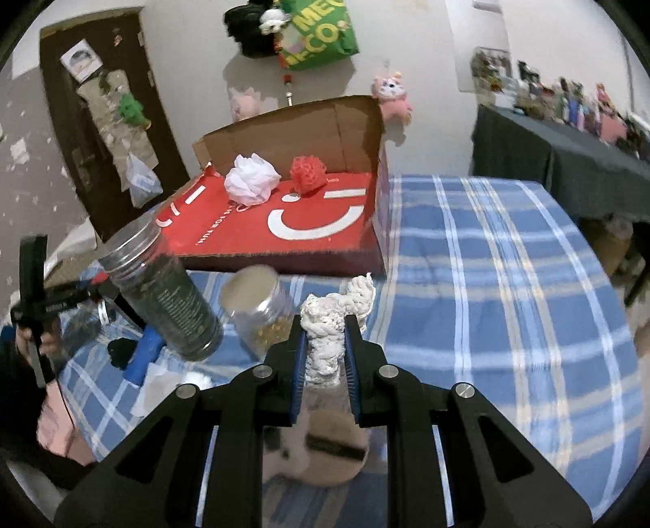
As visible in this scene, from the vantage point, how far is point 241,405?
61mm

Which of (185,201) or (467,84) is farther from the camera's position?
(467,84)

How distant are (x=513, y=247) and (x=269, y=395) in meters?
0.273

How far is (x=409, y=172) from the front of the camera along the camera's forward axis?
120.4 centimetres

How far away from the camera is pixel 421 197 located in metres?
0.328

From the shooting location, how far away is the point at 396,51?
806mm

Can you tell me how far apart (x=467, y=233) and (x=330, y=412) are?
232 mm

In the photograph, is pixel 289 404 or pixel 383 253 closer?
pixel 289 404

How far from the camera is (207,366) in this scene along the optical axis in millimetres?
187

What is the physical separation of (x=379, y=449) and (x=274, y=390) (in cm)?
10.2

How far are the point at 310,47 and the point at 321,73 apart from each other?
0.229 meters

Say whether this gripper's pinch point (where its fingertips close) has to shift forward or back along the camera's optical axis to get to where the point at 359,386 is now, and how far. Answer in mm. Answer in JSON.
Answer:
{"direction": "back", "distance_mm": 55}

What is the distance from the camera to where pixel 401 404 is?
0.061 metres

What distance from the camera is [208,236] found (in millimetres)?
367

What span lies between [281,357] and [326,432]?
0.083 meters

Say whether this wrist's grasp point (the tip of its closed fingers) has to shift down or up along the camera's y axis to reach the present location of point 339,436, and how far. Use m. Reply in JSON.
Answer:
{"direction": "down", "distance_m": 0.070}

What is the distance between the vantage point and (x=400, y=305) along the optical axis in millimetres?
200

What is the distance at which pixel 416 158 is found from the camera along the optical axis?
1.145 metres

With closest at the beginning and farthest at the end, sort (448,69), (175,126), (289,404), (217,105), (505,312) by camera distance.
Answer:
(289,404) → (505,312) → (448,69) → (217,105) → (175,126)

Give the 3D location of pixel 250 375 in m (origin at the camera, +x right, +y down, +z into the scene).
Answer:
(-0.024, 0.039, 0.074)

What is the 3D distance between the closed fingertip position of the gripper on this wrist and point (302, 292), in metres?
0.105

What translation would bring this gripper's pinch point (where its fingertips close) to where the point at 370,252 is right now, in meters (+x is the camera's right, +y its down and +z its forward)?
(0.037, -0.042, 0.073)

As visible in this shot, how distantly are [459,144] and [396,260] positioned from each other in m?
1.137

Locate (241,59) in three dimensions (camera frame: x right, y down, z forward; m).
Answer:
(-0.436, -1.067, 0.967)

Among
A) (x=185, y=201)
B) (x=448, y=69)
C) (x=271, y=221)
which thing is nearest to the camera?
(x=271, y=221)

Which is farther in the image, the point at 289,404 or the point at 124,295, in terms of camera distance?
the point at 124,295

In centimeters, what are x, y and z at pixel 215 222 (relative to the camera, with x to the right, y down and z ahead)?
(-18.5, -6.3, 40.2)
